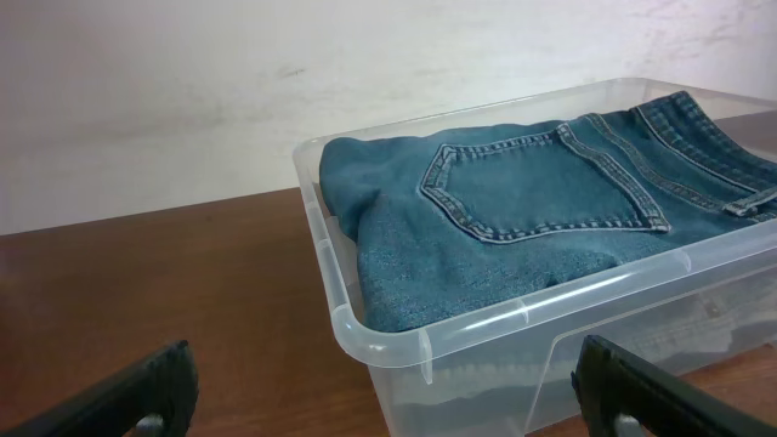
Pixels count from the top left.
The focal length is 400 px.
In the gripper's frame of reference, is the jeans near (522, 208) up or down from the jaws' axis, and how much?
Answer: 1.8in down
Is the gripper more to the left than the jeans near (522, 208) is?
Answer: Yes
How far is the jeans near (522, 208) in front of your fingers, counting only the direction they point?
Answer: Approximately 7.4in
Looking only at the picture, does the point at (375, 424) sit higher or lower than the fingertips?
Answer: Lower
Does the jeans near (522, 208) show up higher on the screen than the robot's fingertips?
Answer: Yes
